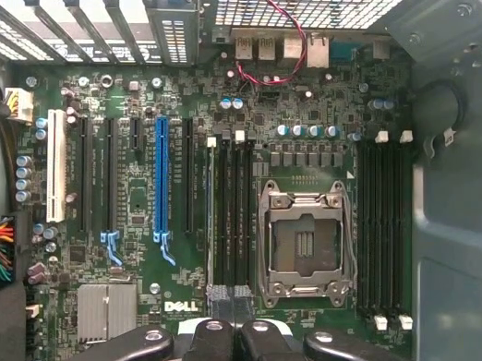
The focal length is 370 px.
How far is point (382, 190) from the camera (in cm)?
30.2
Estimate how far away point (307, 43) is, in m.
0.273
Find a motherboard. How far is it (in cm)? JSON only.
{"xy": [186, 193], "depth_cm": 28.7}
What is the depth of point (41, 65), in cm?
29.3
